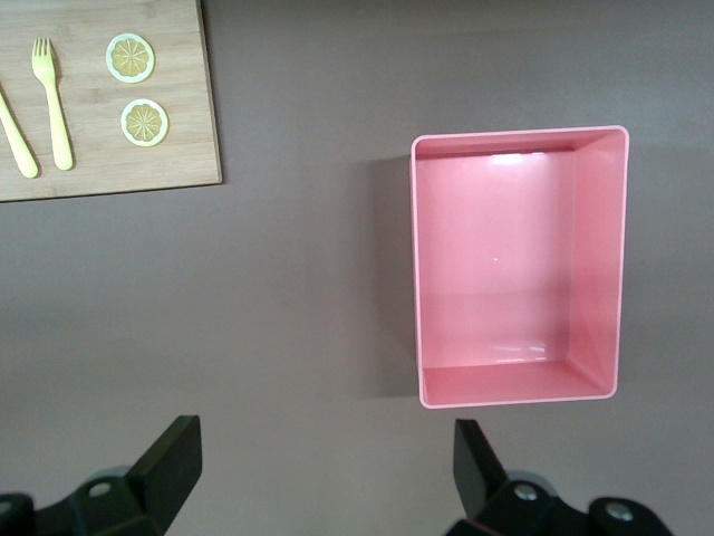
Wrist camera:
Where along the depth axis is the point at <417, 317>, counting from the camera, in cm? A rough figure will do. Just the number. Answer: 51
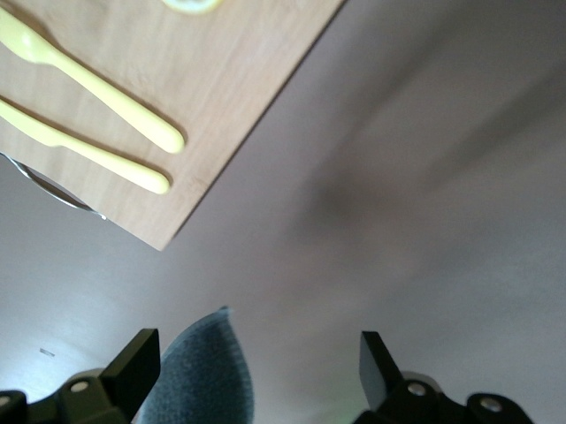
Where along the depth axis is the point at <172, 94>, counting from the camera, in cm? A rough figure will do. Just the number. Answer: 24
